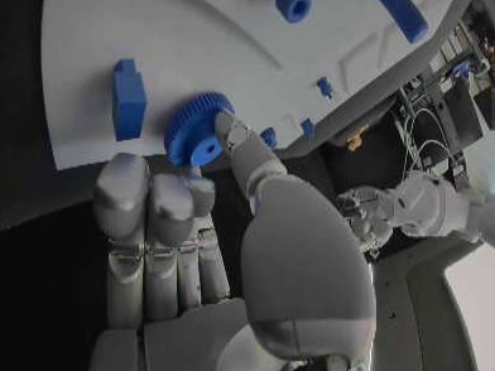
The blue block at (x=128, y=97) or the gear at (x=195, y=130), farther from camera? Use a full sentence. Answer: From the camera's viewpoint, the farther of the blue block at (x=128, y=97) and the gear at (x=195, y=130) is the gear.
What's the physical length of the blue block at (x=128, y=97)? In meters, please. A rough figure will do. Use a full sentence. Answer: End to end, the blue block at (x=128, y=97) spans about 0.03 meters.
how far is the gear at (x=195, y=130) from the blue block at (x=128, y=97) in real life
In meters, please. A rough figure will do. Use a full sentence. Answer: Measured point to point, the blue block at (x=128, y=97) and the gear at (x=195, y=130) are 0.07 meters apart.
